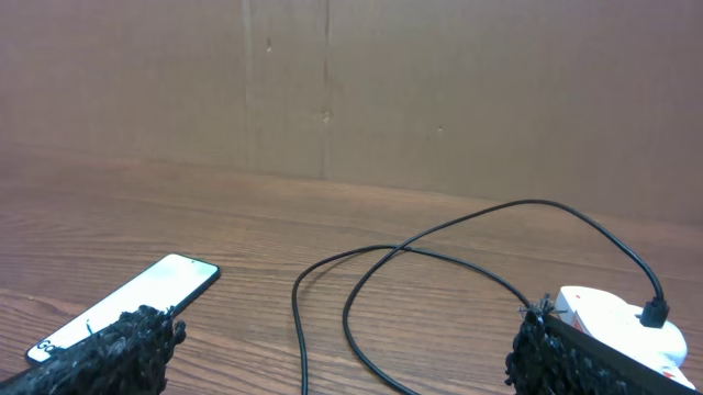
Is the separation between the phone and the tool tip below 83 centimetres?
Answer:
Yep.
